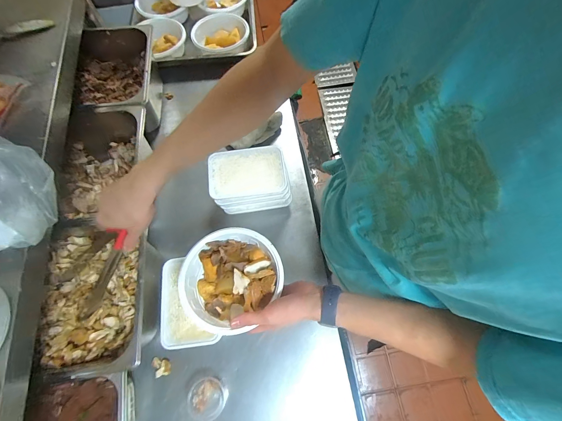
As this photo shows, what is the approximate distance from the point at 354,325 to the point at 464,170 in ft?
0.84

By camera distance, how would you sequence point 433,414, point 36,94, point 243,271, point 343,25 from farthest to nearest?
point 433,414
point 36,94
point 243,271
point 343,25

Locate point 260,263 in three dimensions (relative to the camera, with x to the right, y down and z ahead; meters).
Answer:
(-0.037, 0.093, 0.483)

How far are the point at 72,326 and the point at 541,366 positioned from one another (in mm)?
669

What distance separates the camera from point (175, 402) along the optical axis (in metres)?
0.54

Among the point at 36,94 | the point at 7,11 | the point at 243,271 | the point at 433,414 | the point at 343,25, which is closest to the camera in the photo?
the point at 343,25

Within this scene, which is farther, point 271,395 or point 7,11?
point 7,11

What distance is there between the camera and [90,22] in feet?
2.44

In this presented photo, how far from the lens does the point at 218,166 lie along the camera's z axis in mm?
601

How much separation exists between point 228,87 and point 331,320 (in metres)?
0.35

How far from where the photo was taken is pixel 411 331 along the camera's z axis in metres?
0.35

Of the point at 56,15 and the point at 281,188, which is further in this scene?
the point at 56,15

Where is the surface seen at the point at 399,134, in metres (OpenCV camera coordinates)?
(0.115, -0.074, 0.268)

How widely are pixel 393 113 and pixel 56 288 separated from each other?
0.65 metres

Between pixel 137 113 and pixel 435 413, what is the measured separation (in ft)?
5.31

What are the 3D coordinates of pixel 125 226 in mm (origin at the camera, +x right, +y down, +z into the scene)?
(-232, 24, 411)

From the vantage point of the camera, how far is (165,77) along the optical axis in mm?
814

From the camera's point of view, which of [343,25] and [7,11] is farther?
[7,11]

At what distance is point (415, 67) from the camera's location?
23.3 centimetres

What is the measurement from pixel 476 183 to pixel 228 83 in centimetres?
29.2

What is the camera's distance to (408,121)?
0.813 ft

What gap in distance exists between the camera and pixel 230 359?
0.57 meters

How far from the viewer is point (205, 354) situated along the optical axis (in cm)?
56.9
